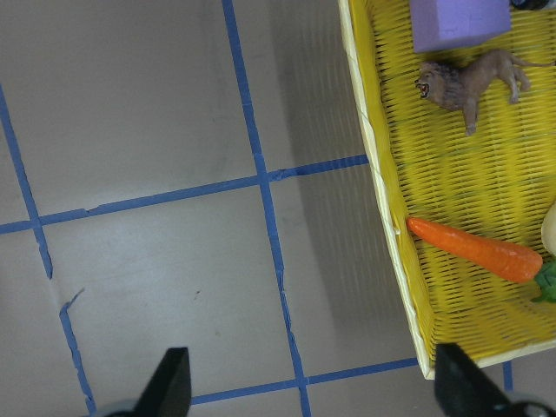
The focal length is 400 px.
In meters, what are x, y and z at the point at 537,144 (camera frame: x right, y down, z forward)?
(0.262, -0.066, 0.409)

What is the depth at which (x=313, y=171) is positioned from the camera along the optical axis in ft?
1.366

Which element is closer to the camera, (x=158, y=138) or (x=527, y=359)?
(x=158, y=138)

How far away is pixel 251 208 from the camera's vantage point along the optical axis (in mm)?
423

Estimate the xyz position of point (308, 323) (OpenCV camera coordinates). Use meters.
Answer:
(0.033, 0.126, 0.447)

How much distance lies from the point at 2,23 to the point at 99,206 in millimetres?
197

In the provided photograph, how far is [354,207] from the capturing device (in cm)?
42.4

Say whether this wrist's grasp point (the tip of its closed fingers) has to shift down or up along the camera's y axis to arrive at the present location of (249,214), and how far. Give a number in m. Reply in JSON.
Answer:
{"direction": "up", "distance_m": 0.053}

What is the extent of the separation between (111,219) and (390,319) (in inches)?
12.61

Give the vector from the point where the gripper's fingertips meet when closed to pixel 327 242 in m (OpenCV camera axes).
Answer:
(0.039, -0.023, 0.270)

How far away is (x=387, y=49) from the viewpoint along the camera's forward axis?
390mm

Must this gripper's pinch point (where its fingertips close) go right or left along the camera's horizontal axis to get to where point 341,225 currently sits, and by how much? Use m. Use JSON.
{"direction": "right", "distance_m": 0.054}

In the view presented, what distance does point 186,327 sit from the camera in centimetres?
44.8

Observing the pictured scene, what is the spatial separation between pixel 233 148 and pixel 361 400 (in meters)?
0.321

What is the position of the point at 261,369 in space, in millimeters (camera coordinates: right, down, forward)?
(-21, 181, 457)

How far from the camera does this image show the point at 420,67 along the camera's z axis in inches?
15.39

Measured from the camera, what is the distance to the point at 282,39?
0.392 meters

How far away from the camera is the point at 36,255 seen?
1.415ft

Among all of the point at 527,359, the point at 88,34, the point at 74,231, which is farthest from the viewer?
the point at 527,359

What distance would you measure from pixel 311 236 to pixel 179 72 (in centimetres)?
21.3

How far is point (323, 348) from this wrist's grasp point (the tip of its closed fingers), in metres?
0.311

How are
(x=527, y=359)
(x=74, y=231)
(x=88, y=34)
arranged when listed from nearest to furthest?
(x=88, y=34) → (x=74, y=231) → (x=527, y=359)

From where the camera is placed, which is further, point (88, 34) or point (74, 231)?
point (74, 231)

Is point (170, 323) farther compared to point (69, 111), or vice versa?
point (170, 323)

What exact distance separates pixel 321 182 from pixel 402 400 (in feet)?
0.894

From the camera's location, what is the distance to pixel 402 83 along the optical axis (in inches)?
15.57

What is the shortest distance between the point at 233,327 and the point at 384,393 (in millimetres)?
191
